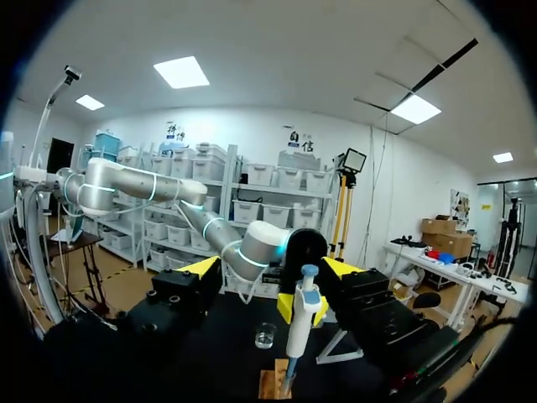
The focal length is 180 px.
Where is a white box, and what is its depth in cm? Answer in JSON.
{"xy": [247, 210], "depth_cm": 182.5}
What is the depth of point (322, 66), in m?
1.397
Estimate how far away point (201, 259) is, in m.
2.065
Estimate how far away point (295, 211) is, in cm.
181.7
